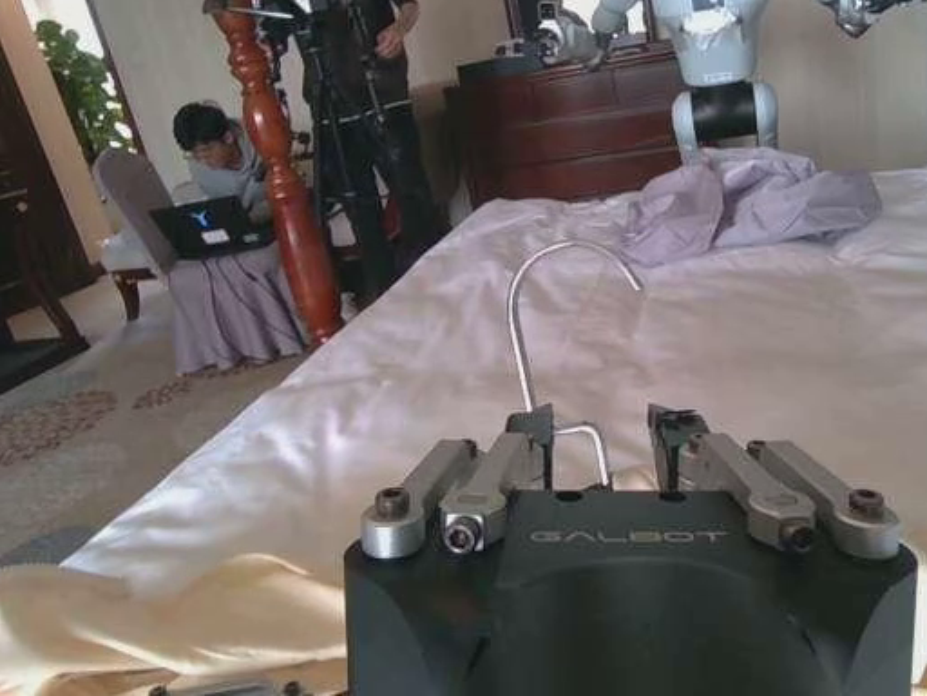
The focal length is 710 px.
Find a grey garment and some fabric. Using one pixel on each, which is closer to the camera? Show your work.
Grey garment: pixel (745, 196), depth ≈ 124.2 cm
Fabric: pixel (234, 298), depth ≈ 273.5 cm
Compare the depths: 124.2 < 273.5
Answer: grey garment
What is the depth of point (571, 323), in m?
0.99
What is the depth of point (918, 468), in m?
0.58
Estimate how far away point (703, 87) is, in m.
1.86
